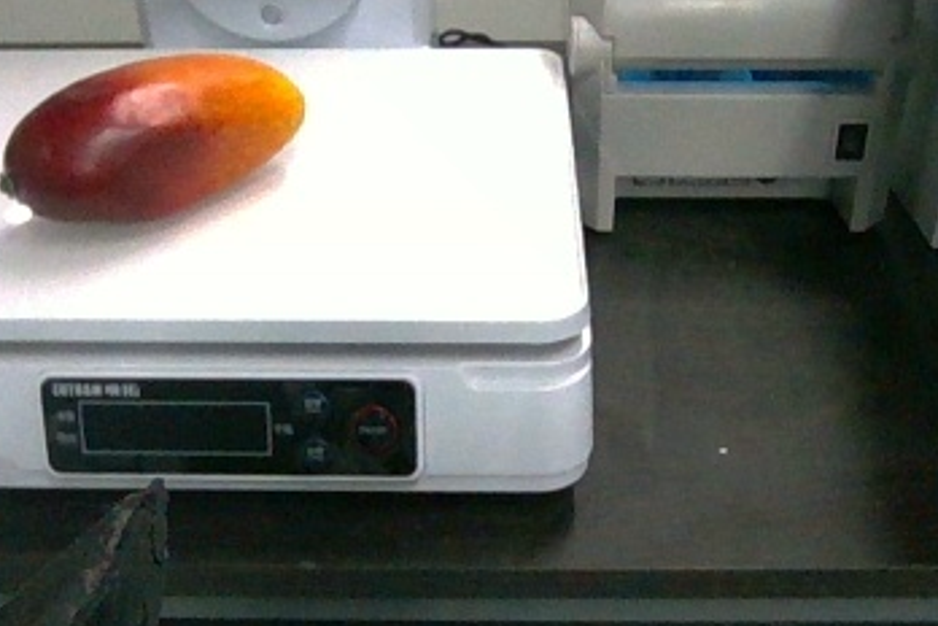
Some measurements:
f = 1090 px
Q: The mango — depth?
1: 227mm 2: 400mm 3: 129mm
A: 2
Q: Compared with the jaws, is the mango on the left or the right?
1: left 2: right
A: 1
